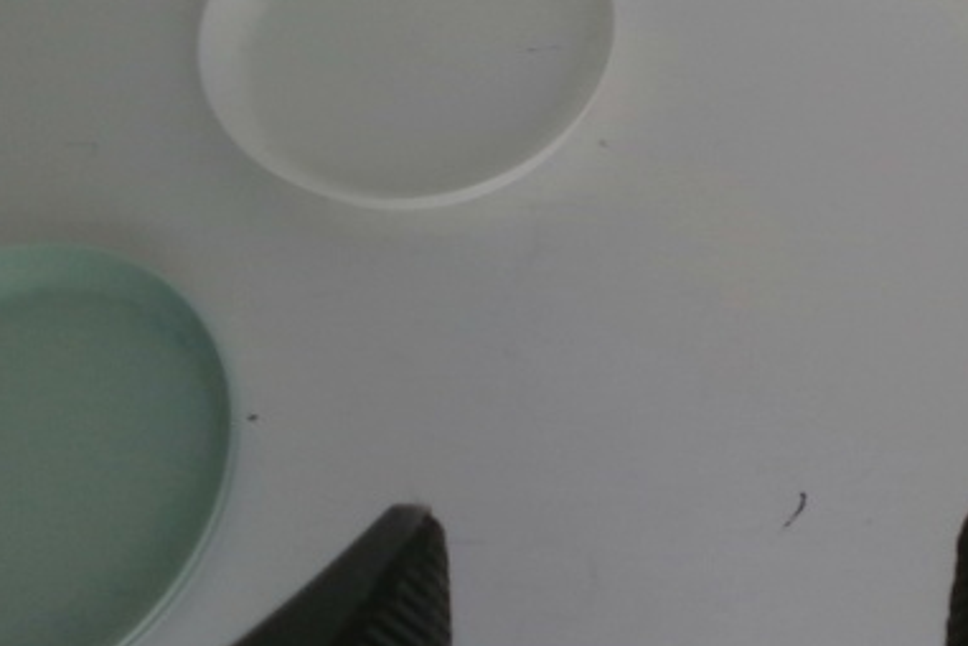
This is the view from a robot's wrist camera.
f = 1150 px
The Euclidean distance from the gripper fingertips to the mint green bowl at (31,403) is 41 centimetres.
